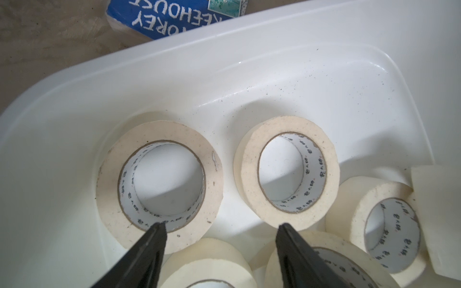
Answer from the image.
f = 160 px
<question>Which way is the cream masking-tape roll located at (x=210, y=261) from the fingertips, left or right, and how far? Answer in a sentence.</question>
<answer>Lining my fingers up with the cream masking-tape roll located at (x=210, y=261) takes a sideways move of 1.4 centimeters left.</answer>
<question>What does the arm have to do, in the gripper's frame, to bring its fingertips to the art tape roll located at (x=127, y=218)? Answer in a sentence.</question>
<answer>In the end effector's frame, the offset from the fingertips to the art tape roll located at (x=127, y=218) is 8.8 centimeters left, 3.5 centimeters down and 3.7 centimeters forward.</answer>
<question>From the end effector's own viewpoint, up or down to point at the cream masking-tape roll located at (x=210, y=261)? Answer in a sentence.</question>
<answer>In my own camera frame, to point at the cream masking-tape roll located at (x=210, y=261) I have to go down.</answer>
